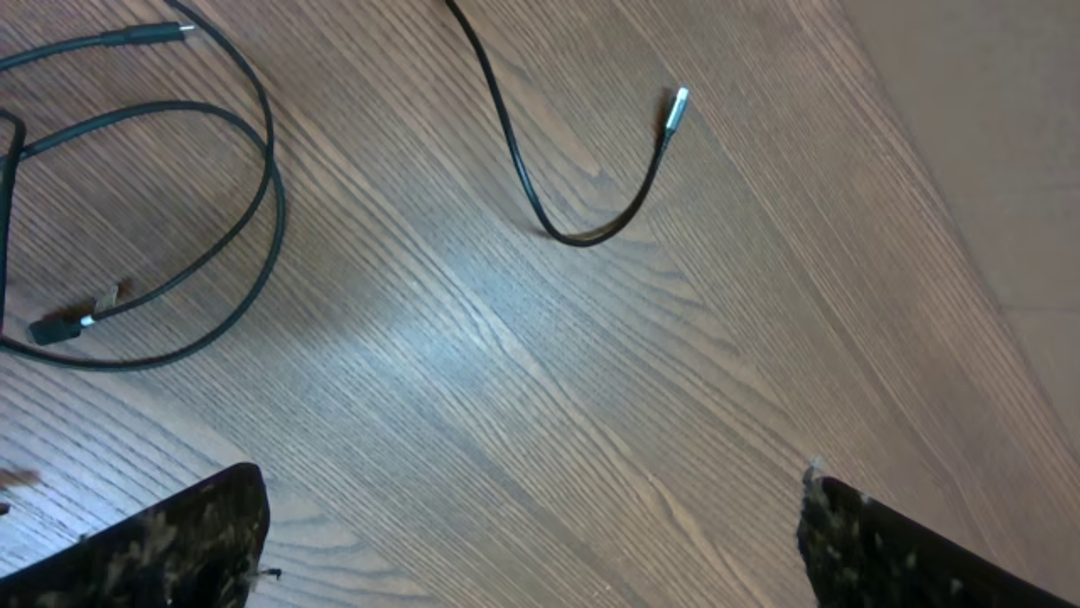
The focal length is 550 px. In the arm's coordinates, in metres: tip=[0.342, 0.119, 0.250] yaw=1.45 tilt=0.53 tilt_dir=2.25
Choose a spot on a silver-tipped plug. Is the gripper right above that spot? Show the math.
Silver-tipped plug: at (680, 102)
Where the gripper would land: (378, 323)
Offset right in the image ≈ 0.202 m
Offset up in the image ≈ 0.149 m
Image right, in the arm's axes = (cos(yaw), sin(yaw)) = (cos(1.45), sin(1.45)) = (0.121, 0.993)
Image up, in the arm's axes = (-sin(yaw), cos(yaw)) = (-0.993, 0.121)
Move = offset right · image right + offset up · image up = 0.202 · (0.121, 0.993) + 0.149 · (-0.993, 0.121) = (-0.124, 0.219) m
Goal = tip + move = (0.342, 0.119) + (-0.124, 0.219) = (0.218, 0.338) m
Distance to move = √((-0.124)² + 0.219²) = 0.252 m
Lined up (within 0.02 m)? 0.252 ≥ 0.02, so no
